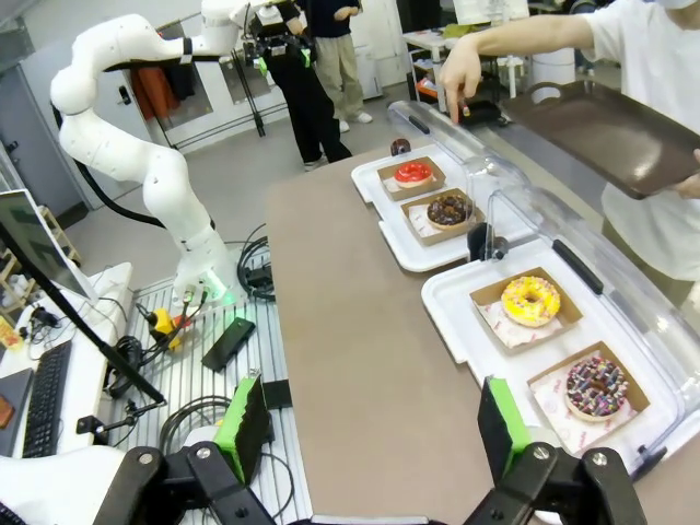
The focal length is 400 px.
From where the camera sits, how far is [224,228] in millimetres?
2696

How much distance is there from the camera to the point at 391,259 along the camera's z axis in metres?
0.779

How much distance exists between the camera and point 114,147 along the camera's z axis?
2.419 feet

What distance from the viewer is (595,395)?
0.432m

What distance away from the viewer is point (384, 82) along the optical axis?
408.3cm

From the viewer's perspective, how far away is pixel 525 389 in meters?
0.501

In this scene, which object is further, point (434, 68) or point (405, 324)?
point (434, 68)

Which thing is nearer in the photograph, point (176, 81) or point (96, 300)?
point (96, 300)

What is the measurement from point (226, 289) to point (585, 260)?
86.4cm

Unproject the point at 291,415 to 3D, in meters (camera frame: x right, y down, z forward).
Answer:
(-0.116, 0.284, 0.738)

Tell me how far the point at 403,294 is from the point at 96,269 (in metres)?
3.026

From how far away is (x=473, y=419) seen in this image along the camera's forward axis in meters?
0.502

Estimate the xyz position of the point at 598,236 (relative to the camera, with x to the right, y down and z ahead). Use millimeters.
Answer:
(314, -42, 432)

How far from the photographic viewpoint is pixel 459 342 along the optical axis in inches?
22.49

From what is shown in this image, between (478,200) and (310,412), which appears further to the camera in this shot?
(478,200)

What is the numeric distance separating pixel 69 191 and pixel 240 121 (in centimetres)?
214.0

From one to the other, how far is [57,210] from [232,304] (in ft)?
13.545

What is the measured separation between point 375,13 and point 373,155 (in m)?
3.410

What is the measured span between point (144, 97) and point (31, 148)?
144.0cm

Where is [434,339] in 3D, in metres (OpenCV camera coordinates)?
(0.134, 0.110, 0.616)

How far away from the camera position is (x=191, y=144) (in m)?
4.073

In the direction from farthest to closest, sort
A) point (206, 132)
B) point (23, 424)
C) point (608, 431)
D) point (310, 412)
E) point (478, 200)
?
point (206, 132)
point (23, 424)
point (478, 200)
point (310, 412)
point (608, 431)

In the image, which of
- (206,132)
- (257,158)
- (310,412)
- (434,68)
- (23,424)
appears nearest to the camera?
(310,412)
